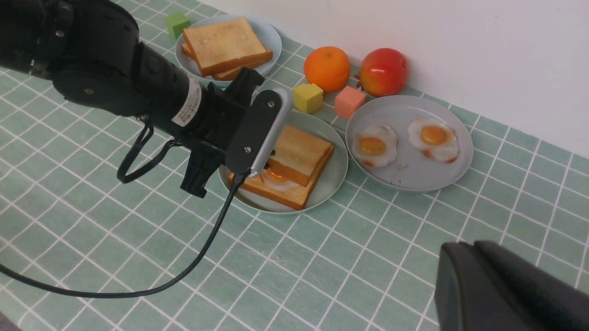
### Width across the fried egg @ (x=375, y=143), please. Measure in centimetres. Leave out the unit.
6.7

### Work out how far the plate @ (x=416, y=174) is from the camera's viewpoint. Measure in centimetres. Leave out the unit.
59.9

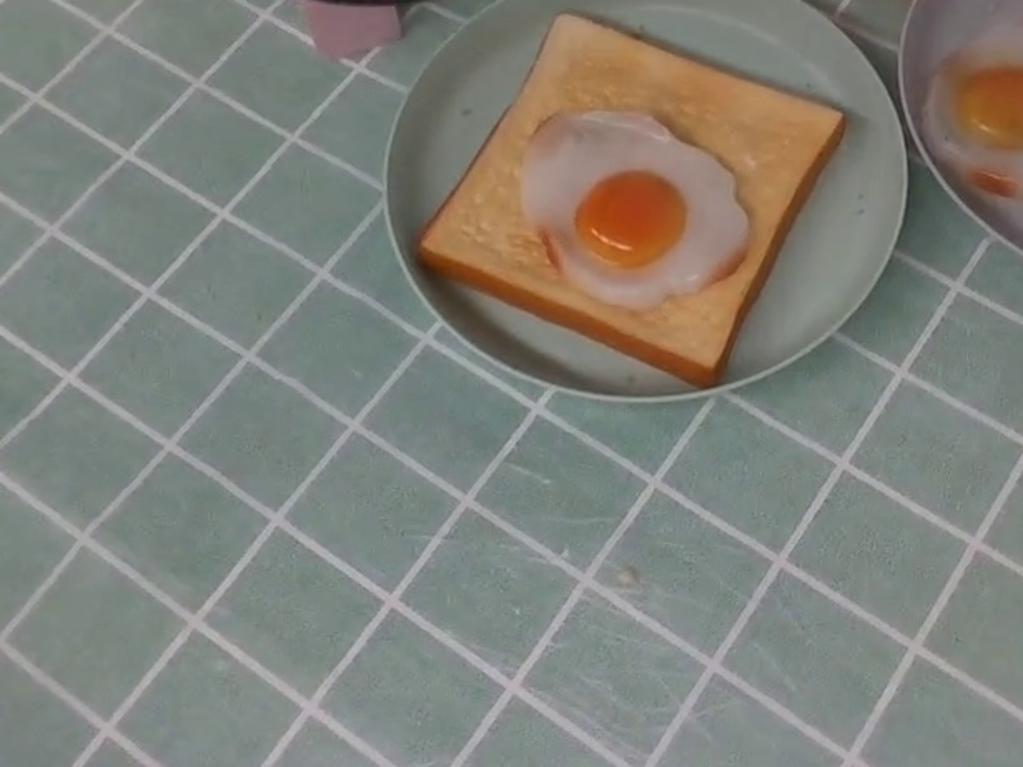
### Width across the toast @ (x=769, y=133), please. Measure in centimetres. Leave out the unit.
11.3

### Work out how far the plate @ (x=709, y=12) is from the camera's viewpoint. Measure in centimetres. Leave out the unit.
58.4

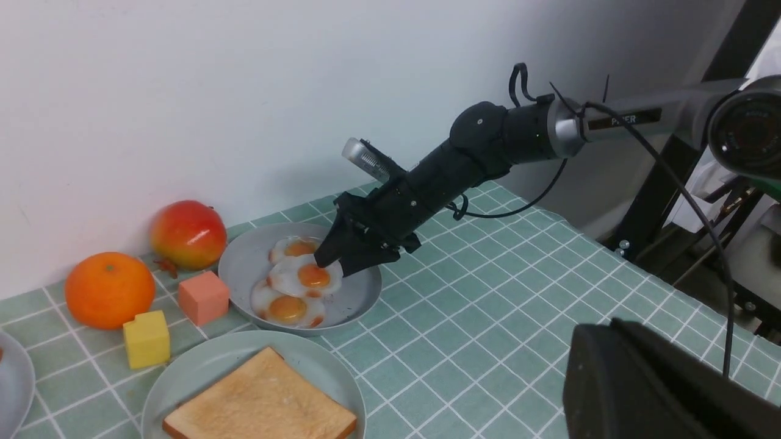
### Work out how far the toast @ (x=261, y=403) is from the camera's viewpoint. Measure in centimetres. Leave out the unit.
48.3

